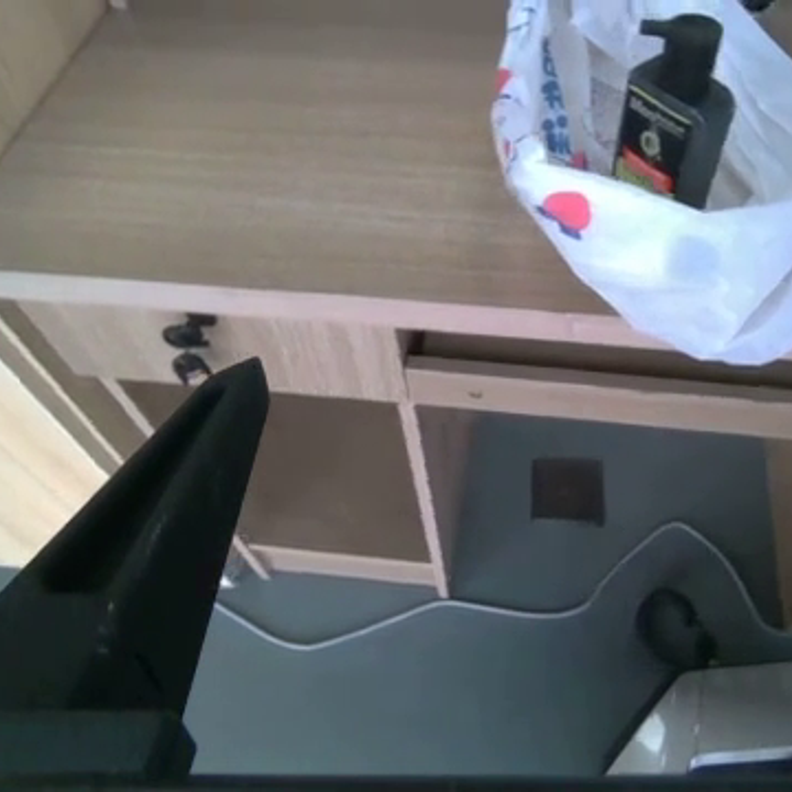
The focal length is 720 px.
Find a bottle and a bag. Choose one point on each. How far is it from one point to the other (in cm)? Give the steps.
Bottle: at (680, 106), depth: about 42.3 cm
Bag: at (713, 276), depth: about 39.2 cm
Offset in the image plane: about 10.7 cm
Depth offset = 42.3 - 39.2 = 3.1 cm
Total distance = sqrt(offset in the image plane^2 + depth offset^2) = sqrt(10.7^2 + 3.1^2) = 11.1 cm
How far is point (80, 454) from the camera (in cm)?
71.0
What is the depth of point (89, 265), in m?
0.486
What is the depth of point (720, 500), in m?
1.150
